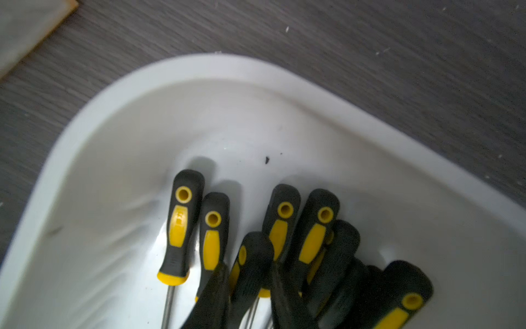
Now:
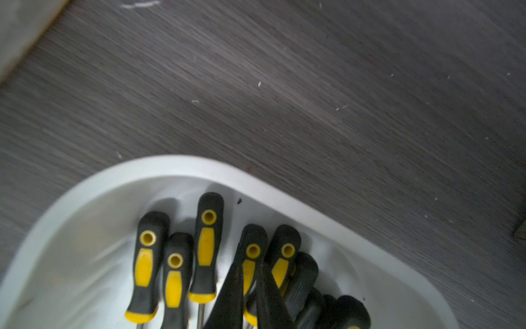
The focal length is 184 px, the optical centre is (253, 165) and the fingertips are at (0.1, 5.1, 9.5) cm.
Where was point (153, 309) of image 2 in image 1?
[185, 273]
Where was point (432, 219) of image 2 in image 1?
[494, 180]
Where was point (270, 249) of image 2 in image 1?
[304, 213]
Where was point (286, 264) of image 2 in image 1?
[323, 231]
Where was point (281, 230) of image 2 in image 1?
[317, 194]
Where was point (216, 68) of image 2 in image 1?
[240, 14]
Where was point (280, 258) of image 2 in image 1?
[316, 223]
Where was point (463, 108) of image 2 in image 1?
out of view
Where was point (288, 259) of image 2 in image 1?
[325, 225]
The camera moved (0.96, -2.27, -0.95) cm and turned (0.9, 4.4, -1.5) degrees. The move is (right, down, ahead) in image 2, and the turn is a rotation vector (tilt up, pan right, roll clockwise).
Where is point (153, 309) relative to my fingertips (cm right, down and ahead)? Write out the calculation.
In image 1: (185, 273)
Lens distortion: small
With the camera's turn undone = (185, 273) rotated by (-0.9, -4.4, 1.5) degrees = (165, 279)
Disparity in y = 279 - 309 = -30 px
Pixels from centre = 279 - 165 = 114 px
Depth = (focal length × move down - pixels from centre × move ahead) / disparity = (184 × (-2.27) - 114 × (-0.95)) / (-30) = (-417.68 - (-108.3)) / (-30) = -309.38 / (-30) = 10.3 cm
Right of the camera ≈ -5.6 cm
Down from the camera ≈ 7.5 cm
Offset = (right, down, depth) - fingertips = (-5.6, 7.5, 10.3) - (0.1, 5.1, 9.5) = (-5.7, 2.4, 0.8) cm
Is that point where the fingertips would close? no
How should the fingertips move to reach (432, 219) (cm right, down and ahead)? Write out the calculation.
In image 1: (494, 180)
Lens distortion: small, but non-square pixels can throw off triangulation
Depth by eye ≈ 13.5 cm
Right of the camera ≈ 13.2 cm
Down from the camera ≈ 3.6 cm
Offset = (right, down, depth) - fingertips = (13.2, 3.6, 13.5) - (0.1, 5.1, 9.5) = (13.1, -1.5, 4.0) cm
Is that point where the fingertips would close? no
